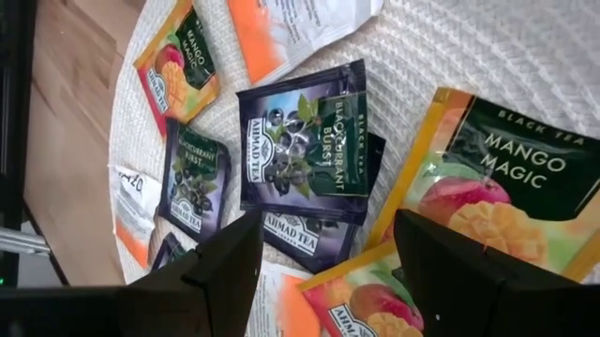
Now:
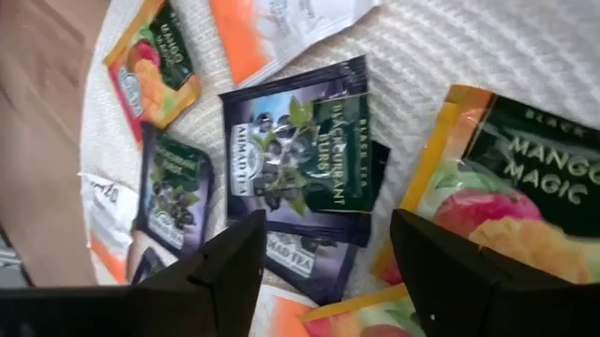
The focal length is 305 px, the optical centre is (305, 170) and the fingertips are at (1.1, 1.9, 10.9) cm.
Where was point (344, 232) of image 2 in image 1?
[344, 213]
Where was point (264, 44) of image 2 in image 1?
[277, 48]
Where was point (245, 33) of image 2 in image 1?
[260, 38]
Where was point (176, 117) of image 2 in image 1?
[198, 113]
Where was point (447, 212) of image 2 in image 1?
[432, 197]
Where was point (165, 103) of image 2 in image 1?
[188, 101]
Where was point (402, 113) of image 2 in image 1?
[396, 109]
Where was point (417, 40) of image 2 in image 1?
[409, 45]
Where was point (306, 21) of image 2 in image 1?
[313, 29]
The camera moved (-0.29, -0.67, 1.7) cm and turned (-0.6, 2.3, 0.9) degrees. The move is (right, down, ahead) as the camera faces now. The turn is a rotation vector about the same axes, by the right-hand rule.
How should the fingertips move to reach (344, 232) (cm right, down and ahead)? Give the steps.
Match in image 1: (344, 213)
Lens distortion: small
Corrected for the turn = (344, 213) rotated by (0.6, -2.3, -0.9) degrees = (332, 209)
Disparity in y = 209 - 232 = -23 px
Pixels from centre = 209 - 170 = 39 px
Depth = (focal length * move down - pixels from centre * move ahead) / disparity = (305 * (-0.67) - 39 * 1.7) / (-23) = (-204.35 - 66.3) / (-23) = -270.65 / (-23) = 11.8 cm
Right of the camera = (x - centre x) * depth / focal length = (344 - 305) * 11.8 / 305 = 1.5 cm
Down from the camera = (y - centre y) * depth / focal length = (232 - 170) * 11.8 / 305 = 2.4 cm
From the fingertips = (right, down, depth) - fingertips = (1.5, 2.4, 11.8) - (1.1, 1.9, 10.9) = (0.4, 0.5, 0.9) cm
Is that point where the fingertips would close? maybe
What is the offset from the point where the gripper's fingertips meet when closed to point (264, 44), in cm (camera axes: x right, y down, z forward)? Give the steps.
Match in image 1: (277, 48)
Lens distortion: small
Corrected for the turn = (277, 48) rotated by (0.6, -2.3, -0.9) degrees = (262, 44)
Disparity in x = 262 - 264 = -2 px, too small to triangulate
Depth ≈ 13.3 cm
Right of the camera = (x - centre x) * depth / focal length = (264 - 305) * 13.3 / 305 = -1.8 cm
Down from the camera = (y - centre y) * depth / focal length = (44 - 170) * 13.3 / 305 = -5.5 cm
From the fingertips = (right, down, depth) - fingertips = (-1.8, -5.5, 13.3) - (1.1, 1.9, 10.9) = (-2.9, -7.4, 2.4) cm
Is that point where the fingertips would close? no
